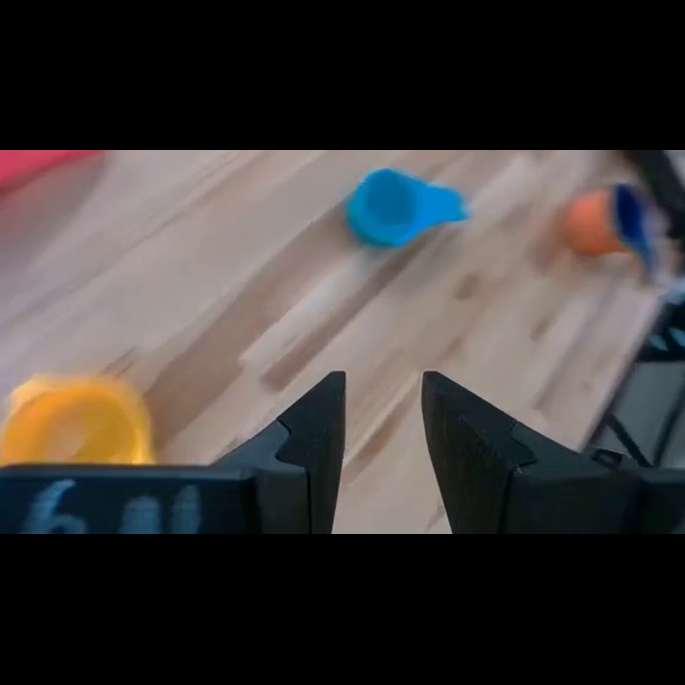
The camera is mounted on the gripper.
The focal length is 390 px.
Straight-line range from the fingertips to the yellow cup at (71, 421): 24.3 cm.
